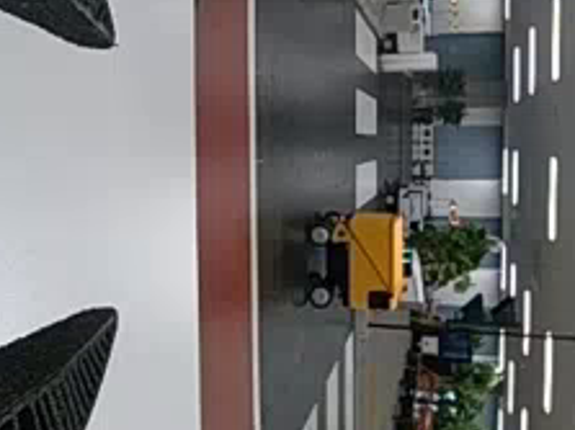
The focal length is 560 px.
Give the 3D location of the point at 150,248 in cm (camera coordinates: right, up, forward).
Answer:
(-12.4, -3.0, 53.1)

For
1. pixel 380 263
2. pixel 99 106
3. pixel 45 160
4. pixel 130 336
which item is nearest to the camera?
pixel 45 160

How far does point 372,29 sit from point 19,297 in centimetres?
818.2

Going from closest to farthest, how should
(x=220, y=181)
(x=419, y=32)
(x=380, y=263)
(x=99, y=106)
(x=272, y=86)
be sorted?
(x=99, y=106) < (x=220, y=181) < (x=272, y=86) < (x=380, y=263) < (x=419, y=32)

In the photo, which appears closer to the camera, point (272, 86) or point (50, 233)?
point (50, 233)

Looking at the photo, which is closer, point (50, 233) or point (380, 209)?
point (50, 233)

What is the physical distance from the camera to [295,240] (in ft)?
13.779

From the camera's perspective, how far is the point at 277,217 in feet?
12.315

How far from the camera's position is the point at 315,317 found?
193.90 inches

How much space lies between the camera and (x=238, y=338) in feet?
10.338

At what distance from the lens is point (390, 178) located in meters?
10.183

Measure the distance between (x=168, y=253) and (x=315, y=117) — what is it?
14.107ft

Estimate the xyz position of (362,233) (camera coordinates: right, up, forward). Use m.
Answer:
(0.601, -0.139, 4.432)

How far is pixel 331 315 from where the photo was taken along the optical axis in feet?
18.242

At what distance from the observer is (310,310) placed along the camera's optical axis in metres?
4.718

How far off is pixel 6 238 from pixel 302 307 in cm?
417.7

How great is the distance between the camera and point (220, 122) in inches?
110.22

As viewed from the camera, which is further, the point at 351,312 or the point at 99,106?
the point at 351,312

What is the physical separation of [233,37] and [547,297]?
7.549 metres

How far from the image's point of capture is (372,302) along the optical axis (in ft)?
14.434

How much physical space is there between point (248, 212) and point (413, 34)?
663.1 centimetres

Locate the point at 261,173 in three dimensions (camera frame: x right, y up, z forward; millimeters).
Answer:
(-150, 256, 3447)

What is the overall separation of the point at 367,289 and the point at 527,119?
6.977 meters
